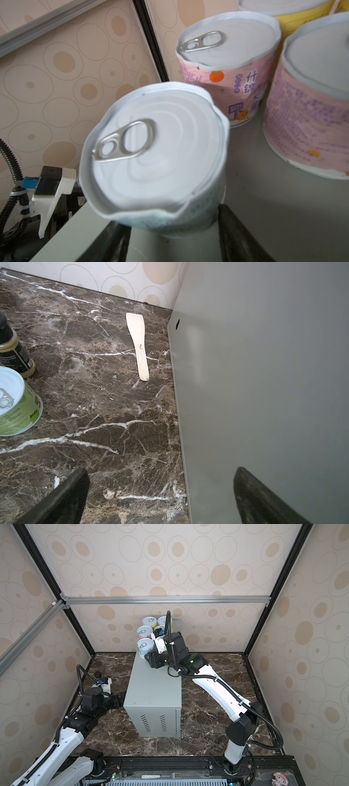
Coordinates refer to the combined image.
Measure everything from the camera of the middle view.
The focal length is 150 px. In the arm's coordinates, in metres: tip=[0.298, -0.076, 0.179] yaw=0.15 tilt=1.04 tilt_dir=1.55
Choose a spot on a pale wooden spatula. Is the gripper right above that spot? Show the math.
Pale wooden spatula: at (137, 345)
Spot straight below the gripper: (130, 485)
Offset right in the picture ≈ -0.009 m (measured parallel to the ground, though from here the point appears right of the landing spot)
Offset up in the picture ≈ 0.287 m
Picture right, in the arm's axes = (cos(yaw), sin(yaw)) = (cos(0.15), sin(0.15)) = (0.989, 0.149)
Picture up, in the arm's axes = (-sin(yaw), cos(yaw)) = (-0.149, 0.989)
Move = offset right · picture right + offset up · picture up = -0.009 · (0.989, 0.149) + 0.287 · (-0.149, 0.989) = (-0.052, 0.283) m
Target = tip + move = (0.298, -0.076) + (-0.052, 0.283) = (0.246, 0.207) m
Length of the move = √((-0.052)² + 0.283²) = 0.288 m
Lined up (within 0.02 m)? 0.288 ≥ 0.02, so no
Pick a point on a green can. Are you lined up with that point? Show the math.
Green can: at (10, 416)
Spot straight below the gripper: (130, 485)
Offset right in the picture ≈ -0.166 m
Offset up in the picture ≈ 0.072 m
Picture right, in the arm's axes = (cos(yaw), sin(yaw)) = (cos(0.15), sin(0.15)) = (0.989, 0.149)
Picture up, in the arm's axes = (-sin(yaw), cos(yaw)) = (-0.149, 0.989)
Move = offset right · picture right + offset up · picture up = -0.166 · (0.989, 0.149) + 0.072 · (-0.149, 0.989) = (-0.175, 0.046) m
Target = tip + move = (0.298, -0.076) + (-0.175, 0.046) = (0.123, -0.030) m
Length of the move = √((-0.175)² + 0.046²) = 0.181 m
Lined up (within 0.02 m)? 0.181 ≥ 0.02, so no
